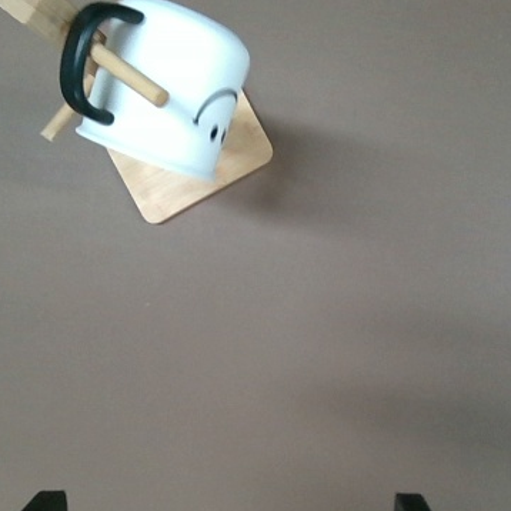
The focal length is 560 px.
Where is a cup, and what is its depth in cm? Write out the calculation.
Position in the image: (183, 50)
Endpoints: (63, 52), (234, 106)
Span in the image = √((234 - 63)² + (106 - 52)²) = 179 px
True span ≈ 10.1 cm
Depth = focal length · true span / span in the image = 560 · 10.1 / 179 = 31.6 cm
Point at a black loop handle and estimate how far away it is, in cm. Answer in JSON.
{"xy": [92, 16], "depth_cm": 28.8}
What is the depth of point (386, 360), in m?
0.62
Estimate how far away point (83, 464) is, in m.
0.66
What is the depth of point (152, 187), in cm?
60.7
